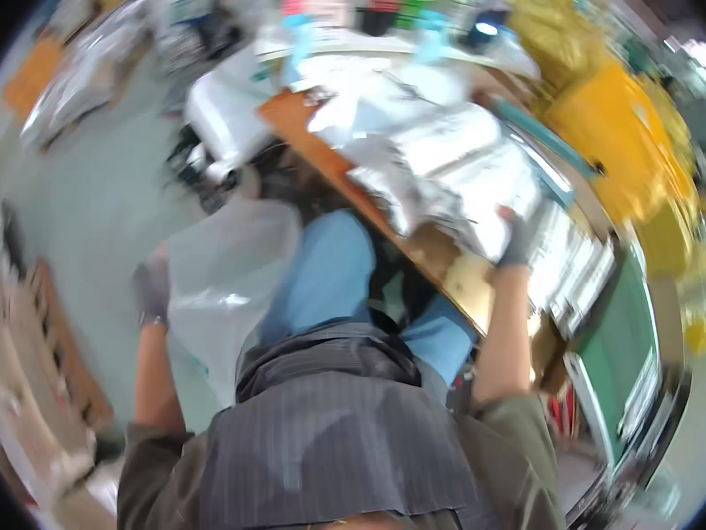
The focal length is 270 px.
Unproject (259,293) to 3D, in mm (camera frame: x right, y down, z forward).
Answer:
(-198, 60, 547)

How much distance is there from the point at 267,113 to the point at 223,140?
0.861 feet

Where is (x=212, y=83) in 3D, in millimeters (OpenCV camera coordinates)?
(-493, -628, 682)

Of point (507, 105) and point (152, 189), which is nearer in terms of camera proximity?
point (507, 105)

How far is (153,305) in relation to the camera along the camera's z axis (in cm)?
32.0

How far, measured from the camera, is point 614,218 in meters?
0.47

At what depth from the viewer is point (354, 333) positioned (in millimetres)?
440

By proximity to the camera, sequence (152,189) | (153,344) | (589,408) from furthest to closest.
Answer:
(152,189)
(589,408)
(153,344)

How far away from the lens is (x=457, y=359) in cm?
50.6

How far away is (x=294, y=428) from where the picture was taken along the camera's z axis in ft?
0.64

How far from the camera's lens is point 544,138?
1.372 feet

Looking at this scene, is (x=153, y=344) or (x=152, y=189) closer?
(x=153, y=344)

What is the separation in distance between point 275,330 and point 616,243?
0.89 m

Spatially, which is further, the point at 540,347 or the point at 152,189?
the point at 152,189

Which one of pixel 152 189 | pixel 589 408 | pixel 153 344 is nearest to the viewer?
pixel 153 344

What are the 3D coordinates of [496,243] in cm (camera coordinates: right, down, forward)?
(21.8, -3.3, 36.8)

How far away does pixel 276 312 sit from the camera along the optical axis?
0.49 metres

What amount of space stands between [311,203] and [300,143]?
54.8 cm

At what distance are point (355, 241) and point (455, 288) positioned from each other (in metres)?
0.21

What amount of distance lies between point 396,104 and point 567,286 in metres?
0.56

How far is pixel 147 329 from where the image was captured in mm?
284

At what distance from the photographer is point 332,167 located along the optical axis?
1.650 ft

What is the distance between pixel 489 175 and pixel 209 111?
2.789 feet
